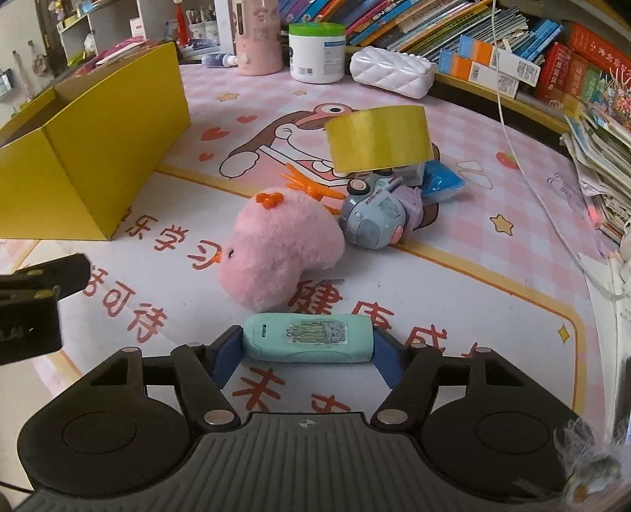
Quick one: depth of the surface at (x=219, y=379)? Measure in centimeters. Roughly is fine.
10 centimeters

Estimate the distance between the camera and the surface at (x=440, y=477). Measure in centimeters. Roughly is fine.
4 centimeters

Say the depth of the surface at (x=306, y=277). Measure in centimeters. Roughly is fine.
19 centimeters

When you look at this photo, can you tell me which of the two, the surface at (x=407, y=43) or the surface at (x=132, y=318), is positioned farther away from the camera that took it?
The surface at (x=407, y=43)

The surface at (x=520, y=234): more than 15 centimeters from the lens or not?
Yes

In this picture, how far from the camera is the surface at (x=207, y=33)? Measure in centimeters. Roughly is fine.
64 centimeters

